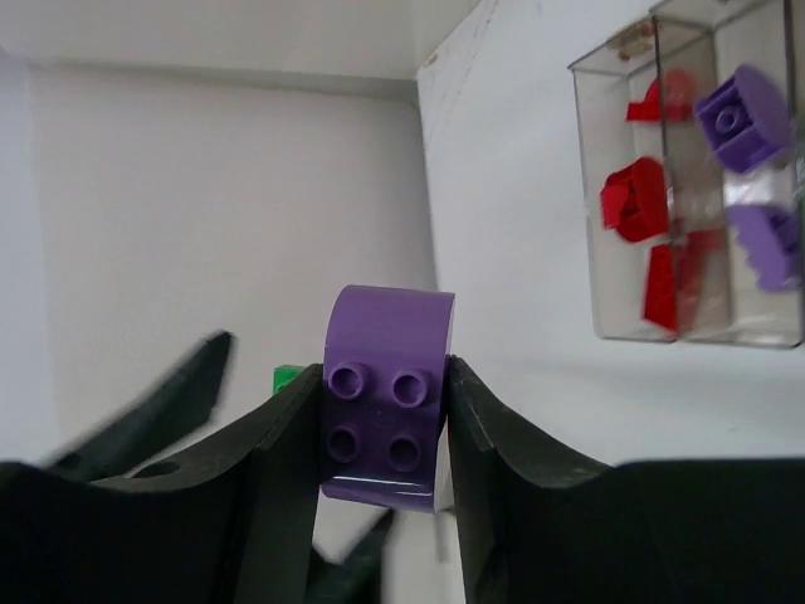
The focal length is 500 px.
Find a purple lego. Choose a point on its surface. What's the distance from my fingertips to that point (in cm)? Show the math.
Where the fingertips would meet: at (387, 370), depth ~ 14.9 cm
Purple lego: at (386, 349), depth ~ 12.3 cm
Ahead = object depth - fingertip depth = 12.3 - 14.9 = -2.6 cm
Right of the fingertips ~ 0.1 cm
Down from the fingertips ~ -0.8 cm
Distance = sqrt(ahead**2 + right**2 + down**2) = sqrt((-2.6)**2 + 0.1**2 + (-0.8)**2) = 2.7 cm
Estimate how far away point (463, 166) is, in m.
0.683
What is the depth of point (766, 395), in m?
0.348
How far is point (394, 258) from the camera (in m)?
0.844
